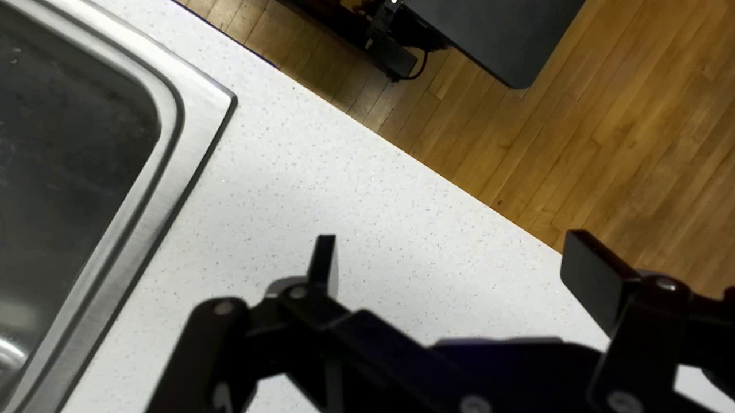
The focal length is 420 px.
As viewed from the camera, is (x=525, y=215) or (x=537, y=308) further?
(x=525, y=215)

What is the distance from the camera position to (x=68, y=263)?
0.500m

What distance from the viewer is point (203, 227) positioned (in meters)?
0.441

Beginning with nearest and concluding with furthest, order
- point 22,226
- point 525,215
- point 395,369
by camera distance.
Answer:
point 395,369 → point 22,226 → point 525,215

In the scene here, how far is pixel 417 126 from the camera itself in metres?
1.227

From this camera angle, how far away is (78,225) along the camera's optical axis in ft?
1.638

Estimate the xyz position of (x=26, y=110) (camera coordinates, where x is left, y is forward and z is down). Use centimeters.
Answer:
(39.1, 47.9, -11.0)

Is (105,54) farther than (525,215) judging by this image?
No

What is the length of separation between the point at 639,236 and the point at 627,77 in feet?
1.728

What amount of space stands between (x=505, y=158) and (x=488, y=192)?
11.5 centimetres

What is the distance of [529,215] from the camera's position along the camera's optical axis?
1340mm

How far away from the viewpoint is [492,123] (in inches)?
49.60

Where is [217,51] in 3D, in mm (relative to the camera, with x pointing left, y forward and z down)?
(148, 407, -151)

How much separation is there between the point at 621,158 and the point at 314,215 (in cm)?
125.2

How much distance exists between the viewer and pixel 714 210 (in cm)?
145.9

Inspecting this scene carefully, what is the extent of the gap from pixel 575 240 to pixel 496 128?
1.183 m

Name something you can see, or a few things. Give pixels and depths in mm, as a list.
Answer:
- white countertop (373,200): 472 mm
- sink (201,109): 405 mm

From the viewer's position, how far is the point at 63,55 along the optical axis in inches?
17.65
